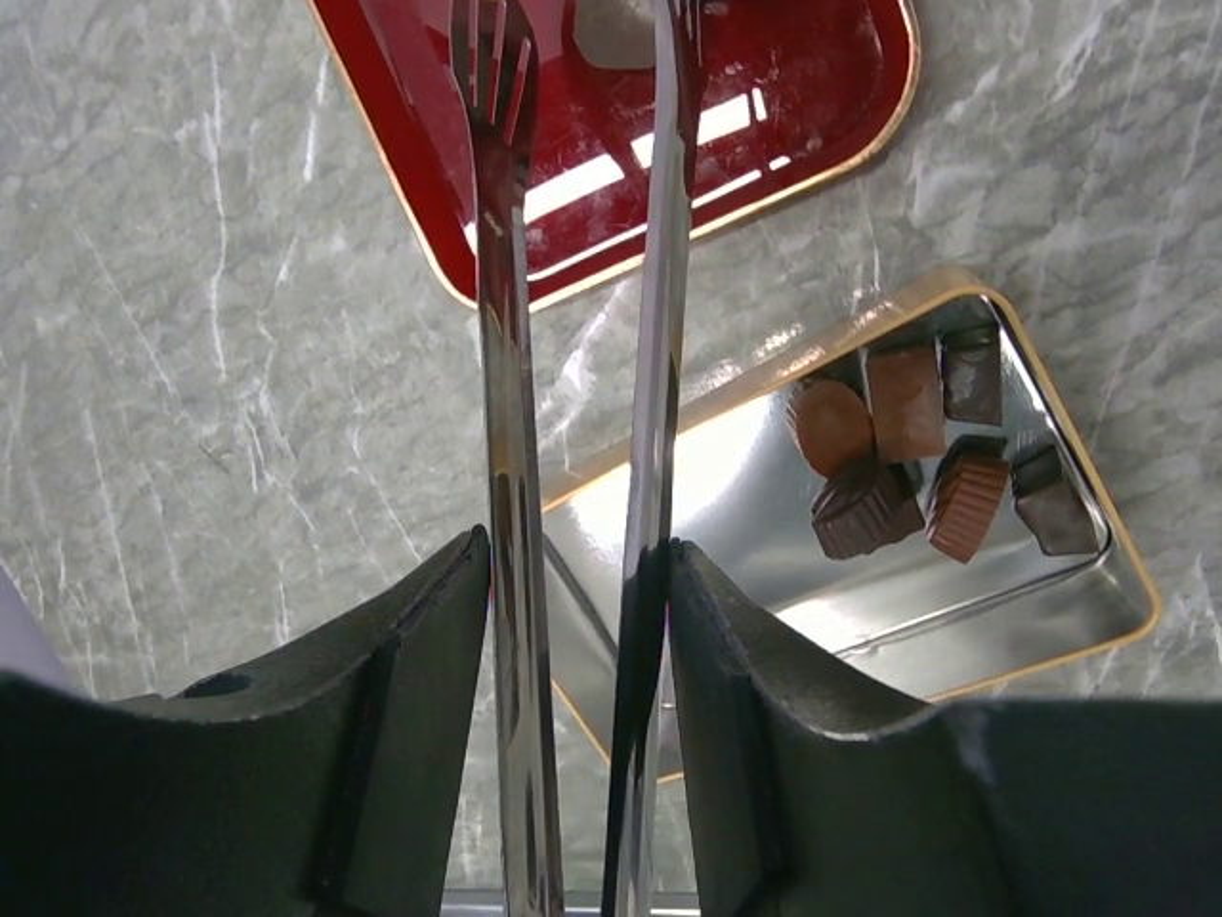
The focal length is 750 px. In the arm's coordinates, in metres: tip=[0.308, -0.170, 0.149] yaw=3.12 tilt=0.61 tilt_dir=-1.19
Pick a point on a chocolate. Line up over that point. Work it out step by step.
Chocolate: pixel (905, 390)
Going straight down, the gripper lands at: (695, 396)
Offset right in the picture ≈ 0.070 m
Offset up in the picture ≈ 0.012 m
Picture right, in the arm's axes = (cos(yaw), sin(yaw)) = (cos(3.12), sin(3.12)) = (-1.000, 0.022)
Picture up, in the arm's axes = (-sin(yaw), cos(yaw)) = (-0.022, -1.000)
Move = offset right × picture right + offset up × picture up = 0.070 × (-1.000, 0.022) + 0.012 × (-0.022, -1.000) = (-0.070, -0.010) m
Target = tip + move = (0.308, -0.170) + (-0.070, -0.010) = (0.238, -0.180) m
Length of the move = √((-0.070)² + (-0.010)²) = 0.071 m
Lined up to begin with (within 0.02 m)? 0.071 ≥ 0.02, so no
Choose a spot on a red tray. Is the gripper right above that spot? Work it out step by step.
Red tray: pixel (812, 77)
Going straight down, the gripper lands at: (695, 396)
Offset right in the picture ≈ 0.033 m
Offset up in the picture ≈ 0.104 m
Picture right, in the arm's axes = (cos(yaw), sin(yaw)) = (cos(3.12), sin(3.12)) = (-1.000, 0.022)
Picture up, in the arm's axes = (-sin(yaw), cos(yaw)) = (-0.022, -1.000)
Move = offset right × picture right + offset up × picture up = 0.033 × (-1.000, 0.022) + 0.104 × (-0.022, -1.000) = (-0.035, -0.103) m
Target = tip + move = (0.308, -0.170) + (-0.035, -0.103) = (0.273, -0.273) m
Length of the move = √((-0.035)² + (-0.103)²) = 0.109 m
Lined up (within 0.02 m)? 0.109 ≥ 0.02, so no
